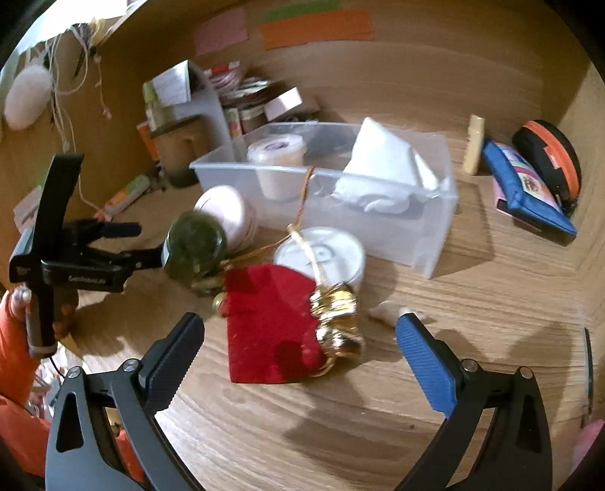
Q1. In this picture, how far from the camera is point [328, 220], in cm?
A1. 19.5

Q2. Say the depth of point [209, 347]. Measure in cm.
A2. 15.2

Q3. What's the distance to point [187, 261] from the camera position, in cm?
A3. 13.5

